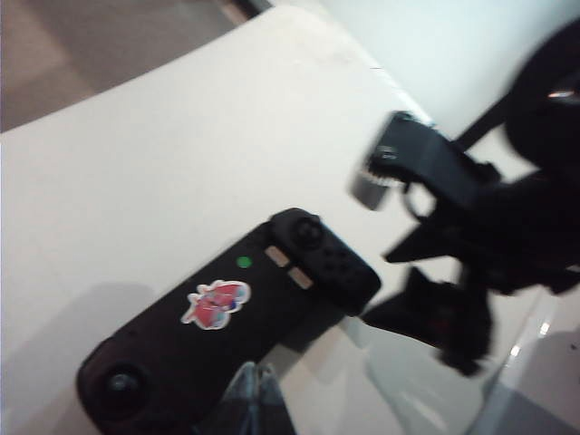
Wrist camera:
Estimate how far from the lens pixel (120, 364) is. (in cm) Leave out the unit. 23.7
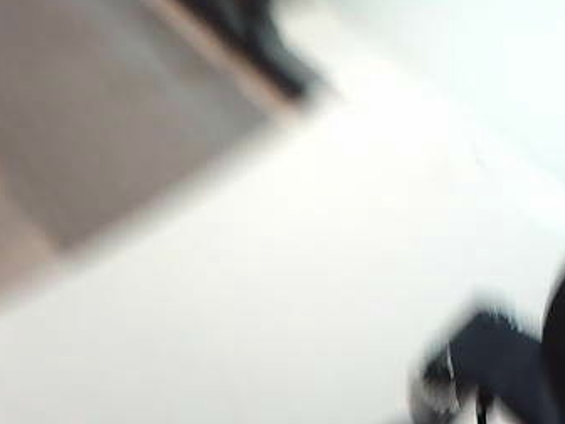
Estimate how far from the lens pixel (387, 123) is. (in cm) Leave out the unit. 63.5
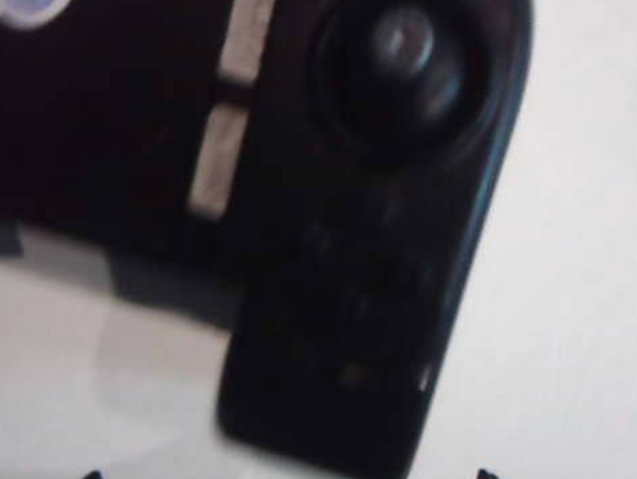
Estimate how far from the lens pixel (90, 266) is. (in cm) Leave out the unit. 16.3
